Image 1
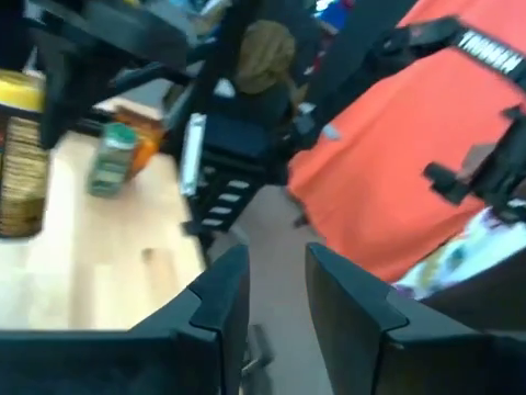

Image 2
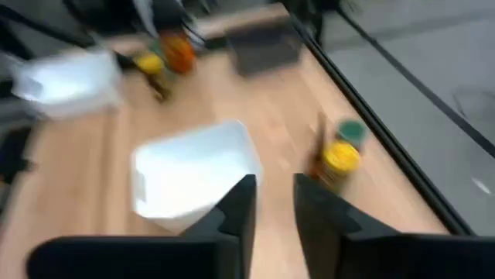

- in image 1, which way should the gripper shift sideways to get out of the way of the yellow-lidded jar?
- right
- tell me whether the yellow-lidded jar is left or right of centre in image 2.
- right
